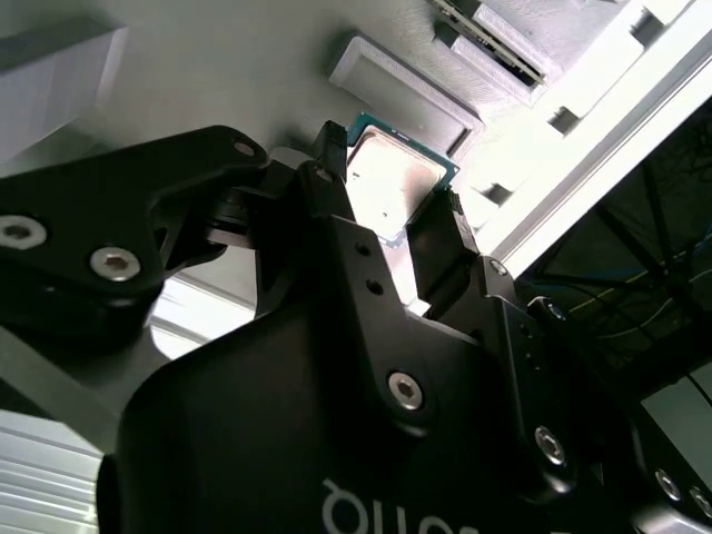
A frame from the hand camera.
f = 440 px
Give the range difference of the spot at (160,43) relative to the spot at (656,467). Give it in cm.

6.6 cm

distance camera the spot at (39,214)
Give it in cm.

6.6 cm

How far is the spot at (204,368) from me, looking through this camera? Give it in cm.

6.3 cm

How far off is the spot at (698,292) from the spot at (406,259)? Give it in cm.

150.4 cm

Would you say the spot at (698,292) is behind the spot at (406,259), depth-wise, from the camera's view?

yes

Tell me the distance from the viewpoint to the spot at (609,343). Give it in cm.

144.0 cm

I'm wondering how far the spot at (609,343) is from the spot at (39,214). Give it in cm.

165.7 cm

